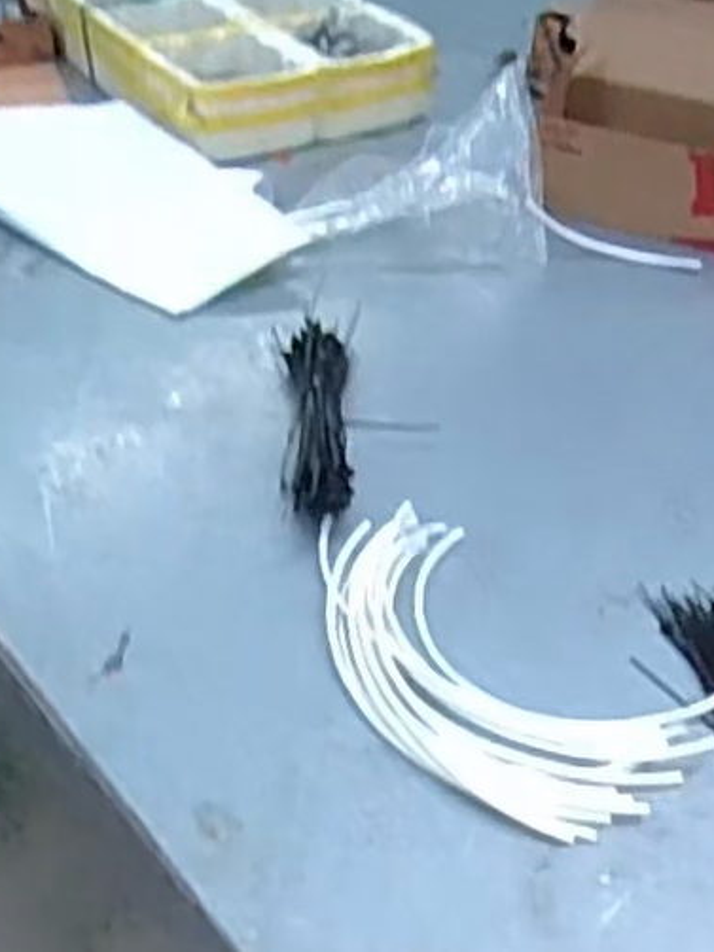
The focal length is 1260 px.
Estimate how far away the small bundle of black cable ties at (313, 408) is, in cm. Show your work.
Opposite edges: (317, 318), (317, 525)
True size: about 12.7 cm
Size in the image = 525 - 318 = 207 px
Distance from the camera = focal length * true size / size in the image = 1260 * 12.7 / 207 = 77.3 cm
